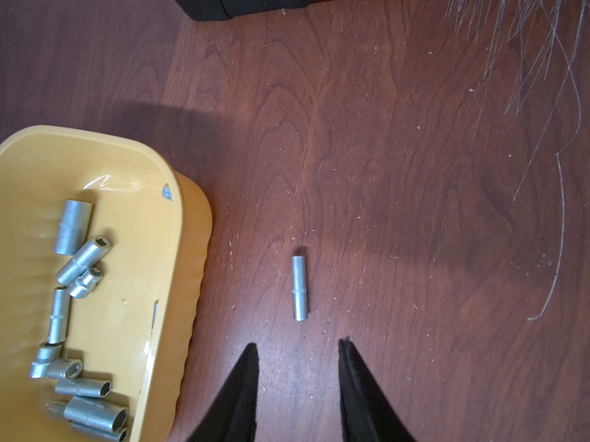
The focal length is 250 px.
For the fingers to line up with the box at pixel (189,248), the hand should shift 0.08 m to the left.
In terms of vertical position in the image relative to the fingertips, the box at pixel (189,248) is further up.
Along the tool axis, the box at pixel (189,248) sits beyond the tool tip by 0.08 m.
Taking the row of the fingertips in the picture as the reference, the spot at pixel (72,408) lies below it.
